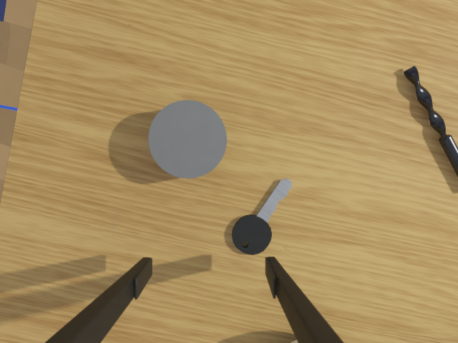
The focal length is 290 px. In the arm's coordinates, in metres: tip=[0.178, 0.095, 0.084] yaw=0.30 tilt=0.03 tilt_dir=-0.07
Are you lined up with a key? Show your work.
Key: pixel (258, 223)
Going straight down, the gripper lands at: (210, 250)
Error right in the image ≈ 0.031 m
Error up in the image ≈ 0.019 m
Image right, in the arm's axes = (cos(yaw), sin(yaw)) = (cos(0.30), sin(0.30)) = (0.955, 0.296)
Image up, in the arm's axes = (-sin(yaw), cos(yaw)) = (-0.296, 0.955)
Move = error right × image right + error up × image up = 0.031 × (0.955, 0.296) + 0.019 × (-0.296, 0.955) = (0.024, 0.027) m
Goal = tip + move = (0.178, 0.095) + (0.024, 0.027) = (0.202, 0.122) m
Length of the move = √(0.024² + 0.027²) = 0.036 m
Lined up (within 0.02 m)? 0.036 ≥ 0.02, so no
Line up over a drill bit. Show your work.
Drill bit: pixel (434, 118)
Going straight down, the gripper lands at: (210, 250)
Error right in the image ≈ 0.142 m
Error up in the image ≈ 0.085 m
Image right, in the arm's axes = (cos(yaw), sin(yaw)) = (cos(0.30), sin(0.30)) = (0.955, 0.296)
Image up, in the arm's axes = (-sin(yaw), cos(yaw)) = (-0.296, 0.955)
Move = error right × image right + error up × image up = 0.142 × (0.955, 0.296) + 0.085 × (-0.296, 0.955) = (0.110, 0.123) m
Goal = tip + move = (0.178, 0.095) + (0.110, 0.123) = (0.288, 0.218) m
Length of the move = √(0.110² + 0.123²) = 0.165 m
Lined up already (within 0.02 m)? 0.165 ≥ 0.02, so no
